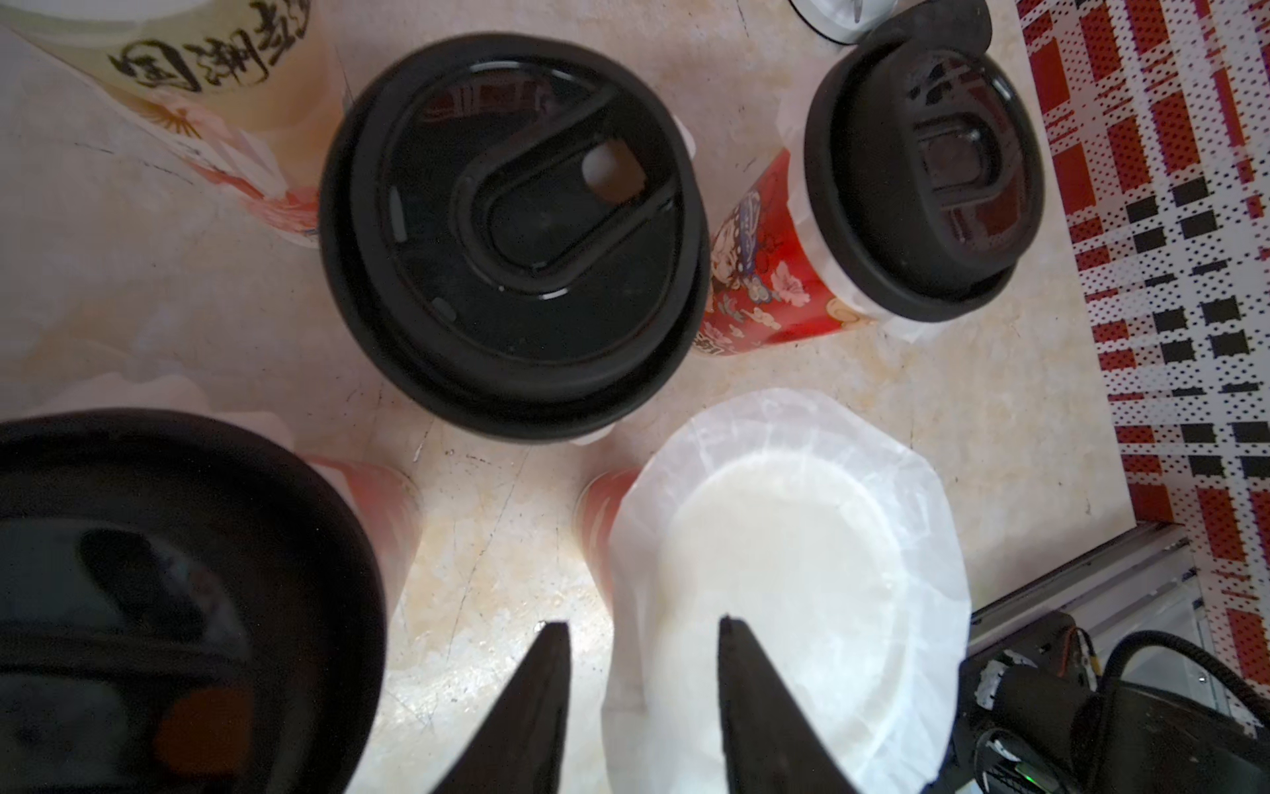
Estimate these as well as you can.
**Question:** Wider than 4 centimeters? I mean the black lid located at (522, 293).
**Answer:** Yes

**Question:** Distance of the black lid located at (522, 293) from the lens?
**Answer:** 9.1 centimeters

